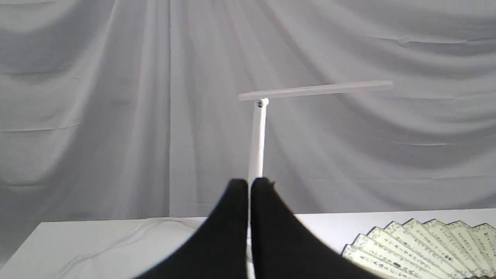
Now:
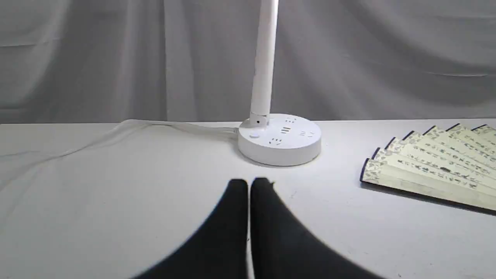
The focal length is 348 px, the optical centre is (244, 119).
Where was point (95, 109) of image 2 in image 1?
[105, 184]
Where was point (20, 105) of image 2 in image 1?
[36, 182]
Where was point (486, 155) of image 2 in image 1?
[430, 250]
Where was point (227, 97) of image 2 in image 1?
[224, 172]
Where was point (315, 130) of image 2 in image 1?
hidden
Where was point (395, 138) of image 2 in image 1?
[360, 234]
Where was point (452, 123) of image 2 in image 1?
[408, 217]
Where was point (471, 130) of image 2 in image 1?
[422, 224]
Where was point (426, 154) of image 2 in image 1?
[383, 250]
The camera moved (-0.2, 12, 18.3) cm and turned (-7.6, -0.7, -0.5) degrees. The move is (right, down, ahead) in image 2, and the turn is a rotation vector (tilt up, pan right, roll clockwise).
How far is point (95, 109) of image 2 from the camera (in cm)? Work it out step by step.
Same point in image 1: (105, 184)
Lens distortion: small
With the camera's turn undone = (105, 184) rotated by (7.6, 0.7, 0.5) degrees = (112, 136)
Parallax in y = 136 - 109 = 27 px
Pixels from centre = 136 - 119 = 17 px
Depth = (focal length * move down - pixels from centre * move ahead) / parallax = (348 * 12 - 17 * 18.3) / 27 = (4176 - 311.1) / 27 = 3864.9 / 27 = 143.1 cm
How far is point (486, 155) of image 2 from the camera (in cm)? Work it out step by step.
Same point in image 1: (430, 250)
Lens distortion: small
With the camera's turn undone = (430, 250) rotated by (7.6, 0.7, 0.5) degrees = (427, 202)
Parallax in x = 427 - 486 = -59 px
Pixels from centre = 427 - 244 = 183 px
Depth = (focal length * move right - pixels from centre * move ahead) / parallax = (348 * (-0.2) - 183 * 18.3) / (-59) = (-69.6 - 3348.9) / (-59) = -3418.5 / (-59) = 57.9 cm
